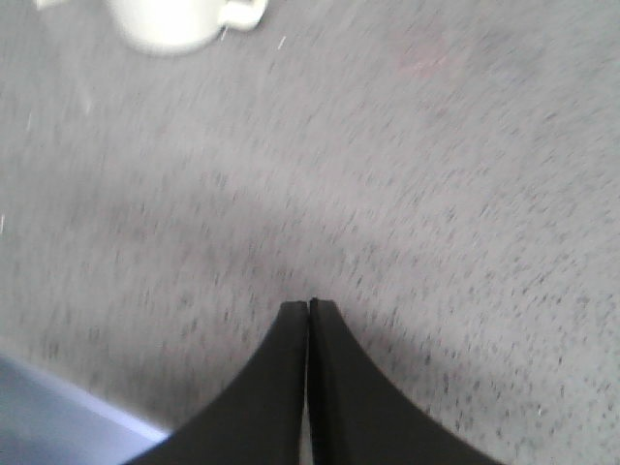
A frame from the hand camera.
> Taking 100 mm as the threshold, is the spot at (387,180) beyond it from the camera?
Yep.
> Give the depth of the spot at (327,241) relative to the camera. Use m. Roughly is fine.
About 0.25 m.
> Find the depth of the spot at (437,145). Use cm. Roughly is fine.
About 29 cm.
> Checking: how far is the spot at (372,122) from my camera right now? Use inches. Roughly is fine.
About 12 in.
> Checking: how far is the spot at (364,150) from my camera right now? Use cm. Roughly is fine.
About 28 cm.
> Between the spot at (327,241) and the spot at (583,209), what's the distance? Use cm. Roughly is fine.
About 15 cm.
